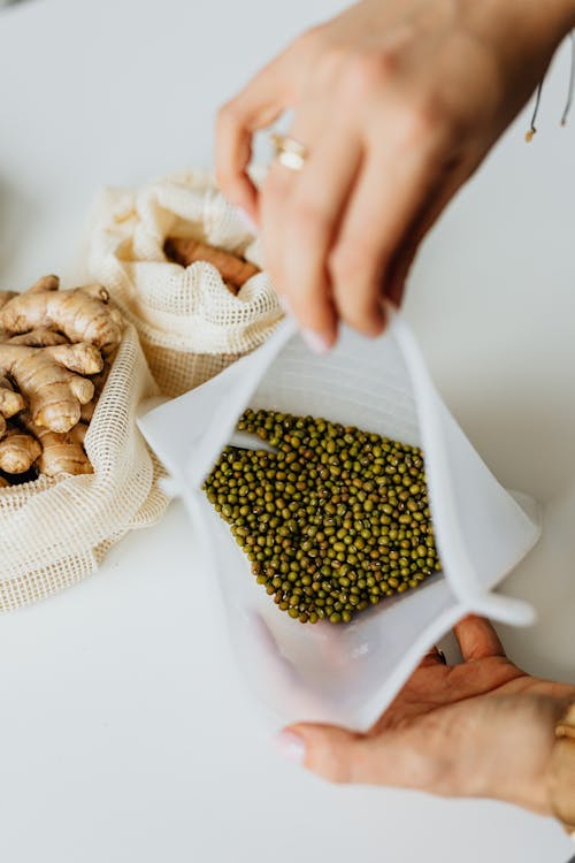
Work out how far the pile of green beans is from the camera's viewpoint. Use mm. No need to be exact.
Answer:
572 millimeters
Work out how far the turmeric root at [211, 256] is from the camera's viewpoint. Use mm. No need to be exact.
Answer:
641 millimeters
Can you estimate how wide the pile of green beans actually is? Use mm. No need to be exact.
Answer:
105 millimeters
